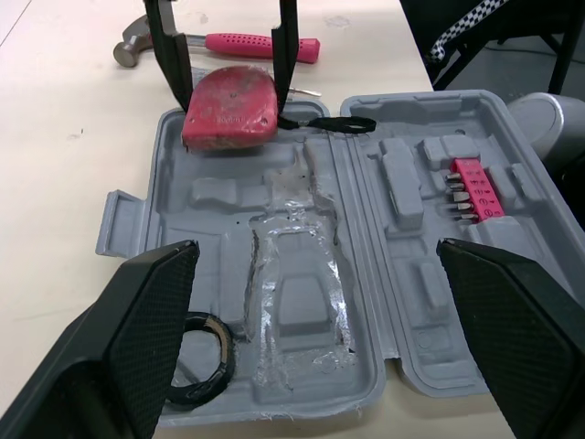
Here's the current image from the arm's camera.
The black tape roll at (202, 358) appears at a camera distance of 178 millimeters.
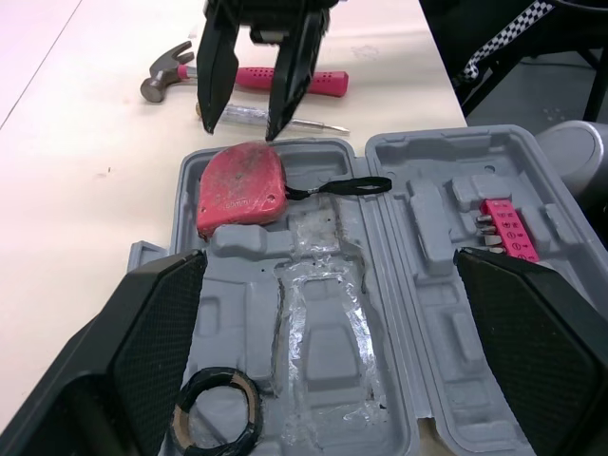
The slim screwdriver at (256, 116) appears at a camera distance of 312 millimeters.
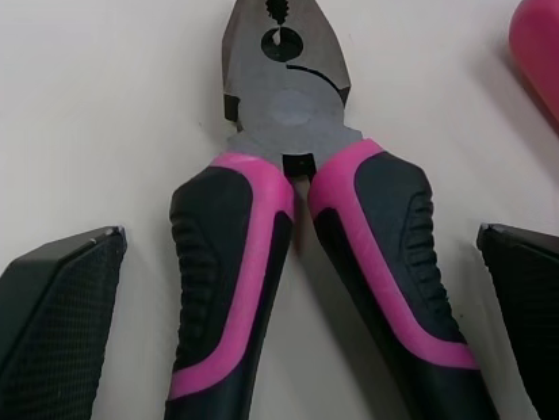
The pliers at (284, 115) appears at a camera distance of 98 millimeters.
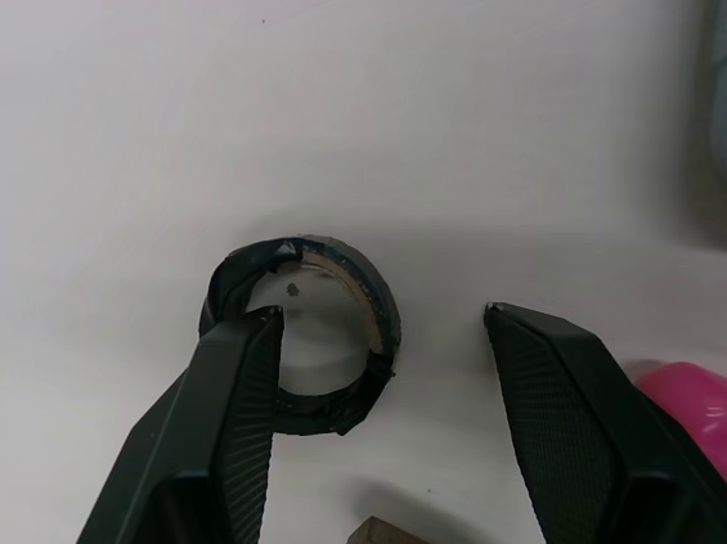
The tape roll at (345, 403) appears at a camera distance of 108 millimeters.
